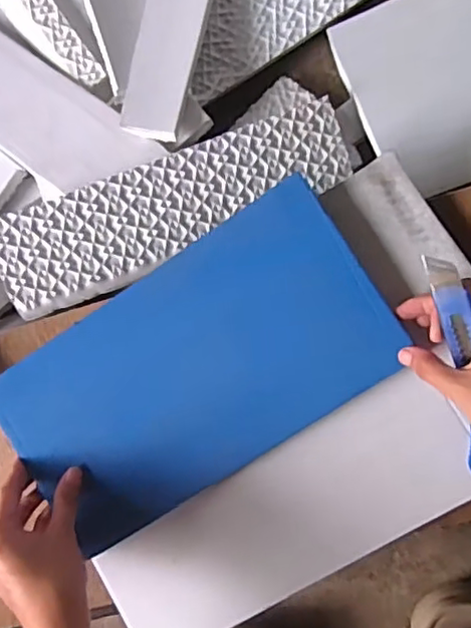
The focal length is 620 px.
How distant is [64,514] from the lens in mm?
430

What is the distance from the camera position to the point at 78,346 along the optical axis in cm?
44.6

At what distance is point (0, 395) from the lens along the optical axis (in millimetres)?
452

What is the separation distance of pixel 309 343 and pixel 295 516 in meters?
0.127

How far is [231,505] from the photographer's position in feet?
1.503

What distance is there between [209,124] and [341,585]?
40.1 centimetres

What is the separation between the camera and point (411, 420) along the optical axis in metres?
0.430

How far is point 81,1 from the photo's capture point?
0.523 m

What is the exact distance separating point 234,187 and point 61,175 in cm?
14.0

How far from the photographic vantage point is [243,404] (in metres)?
0.447

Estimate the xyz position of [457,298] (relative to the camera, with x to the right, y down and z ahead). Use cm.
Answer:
(13.3, -0.9, 37.6)

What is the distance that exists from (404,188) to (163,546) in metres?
0.312

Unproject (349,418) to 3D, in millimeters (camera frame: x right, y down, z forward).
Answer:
(81, 75, 444)

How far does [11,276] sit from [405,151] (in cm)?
31.4

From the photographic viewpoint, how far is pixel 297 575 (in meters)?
0.450

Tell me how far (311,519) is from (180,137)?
0.307 metres

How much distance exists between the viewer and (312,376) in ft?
1.434

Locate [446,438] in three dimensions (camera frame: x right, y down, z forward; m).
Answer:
(0.142, 0.085, 0.420)
